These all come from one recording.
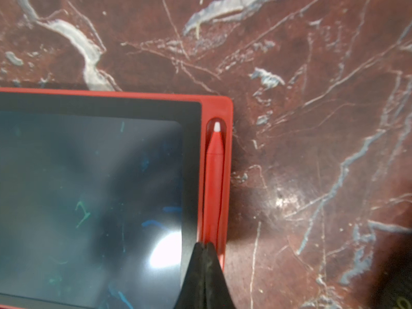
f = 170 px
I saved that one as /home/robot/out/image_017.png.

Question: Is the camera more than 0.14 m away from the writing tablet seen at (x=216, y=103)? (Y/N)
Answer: N

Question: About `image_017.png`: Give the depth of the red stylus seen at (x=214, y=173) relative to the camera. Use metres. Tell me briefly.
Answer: Its depth is about 0.087 m.

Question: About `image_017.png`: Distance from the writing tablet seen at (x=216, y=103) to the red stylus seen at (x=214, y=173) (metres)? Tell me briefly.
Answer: roughly 0.033 m

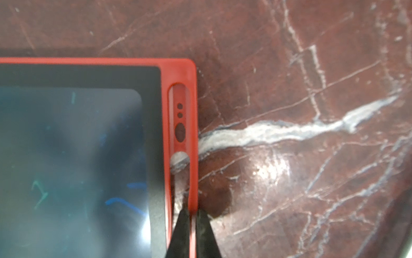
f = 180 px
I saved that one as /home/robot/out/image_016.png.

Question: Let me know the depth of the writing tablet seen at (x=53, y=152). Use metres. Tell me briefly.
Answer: The depth is 0.086 m.

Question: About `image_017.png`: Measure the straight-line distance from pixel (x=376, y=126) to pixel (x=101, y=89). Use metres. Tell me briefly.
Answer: Estimated: 0.139 m.

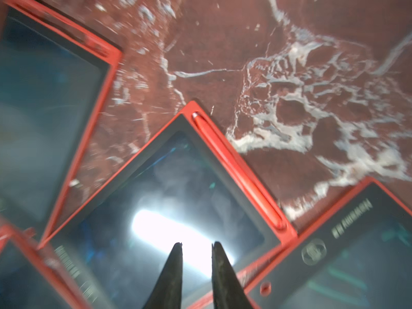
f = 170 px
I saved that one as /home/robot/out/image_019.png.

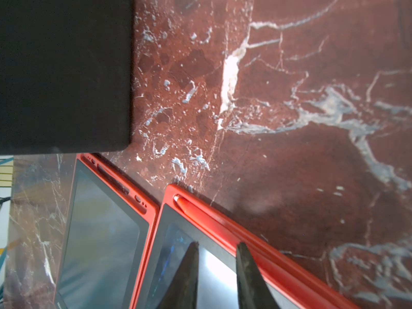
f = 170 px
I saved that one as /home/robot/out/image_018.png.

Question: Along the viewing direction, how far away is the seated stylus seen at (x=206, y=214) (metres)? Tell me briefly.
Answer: Looks like 0.117 m.

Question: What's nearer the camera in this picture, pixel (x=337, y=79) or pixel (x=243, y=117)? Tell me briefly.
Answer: That would be pixel (x=337, y=79).

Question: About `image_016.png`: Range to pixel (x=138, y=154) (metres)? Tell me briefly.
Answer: It's roughly 0.086 m from the lens.

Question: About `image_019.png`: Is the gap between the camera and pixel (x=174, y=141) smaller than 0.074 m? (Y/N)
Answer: N

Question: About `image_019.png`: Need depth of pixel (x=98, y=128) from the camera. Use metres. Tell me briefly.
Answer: That's 0.171 m.

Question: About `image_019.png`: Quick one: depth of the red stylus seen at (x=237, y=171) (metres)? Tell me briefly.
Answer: Approximately 0.155 m.

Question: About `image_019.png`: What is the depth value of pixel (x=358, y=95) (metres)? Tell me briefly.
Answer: Around 0.143 m.

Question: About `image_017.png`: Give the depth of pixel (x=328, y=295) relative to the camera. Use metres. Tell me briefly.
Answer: Maybe 0.105 m.

